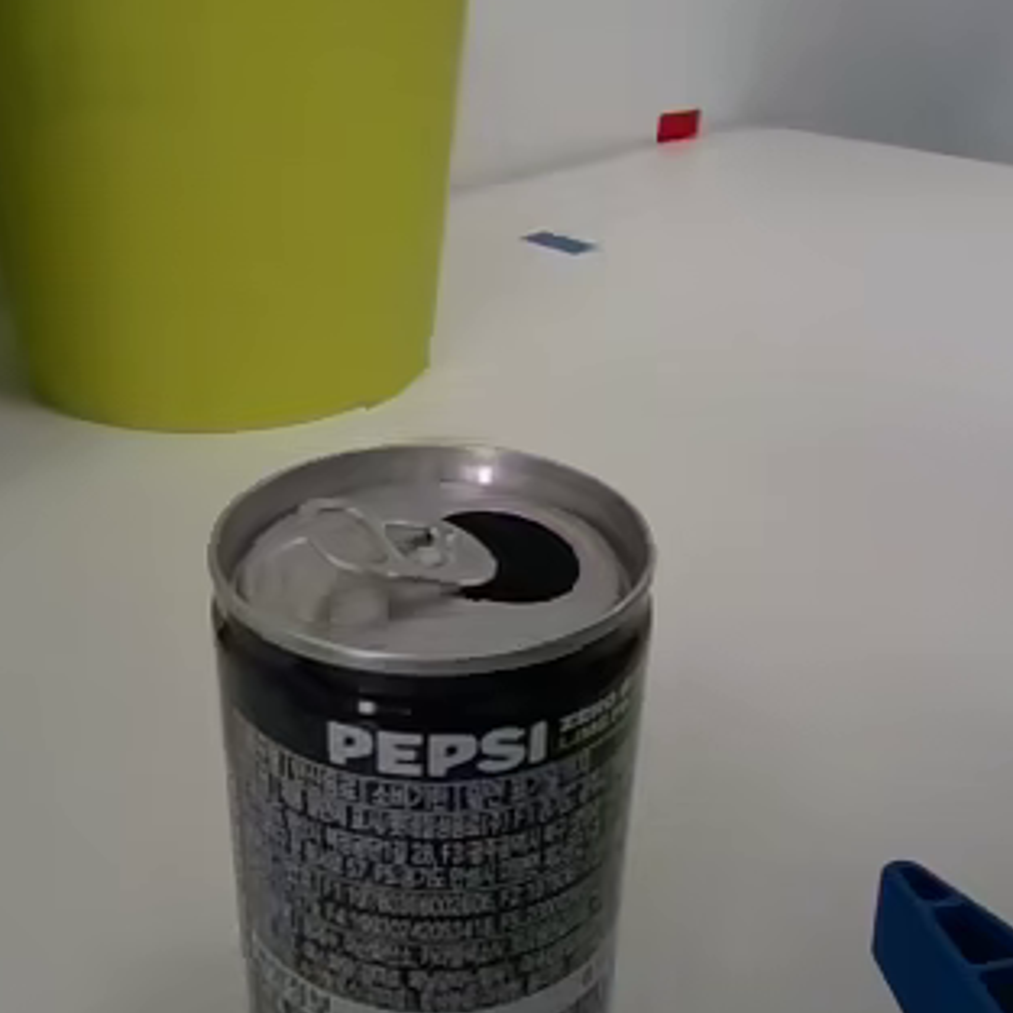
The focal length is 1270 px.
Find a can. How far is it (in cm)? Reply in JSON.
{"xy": [438, 888], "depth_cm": 14.1}
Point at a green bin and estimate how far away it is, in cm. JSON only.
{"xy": [189, 11], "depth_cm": 36.2}
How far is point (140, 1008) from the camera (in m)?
0.22
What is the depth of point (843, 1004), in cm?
22.0
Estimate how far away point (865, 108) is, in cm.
95.4
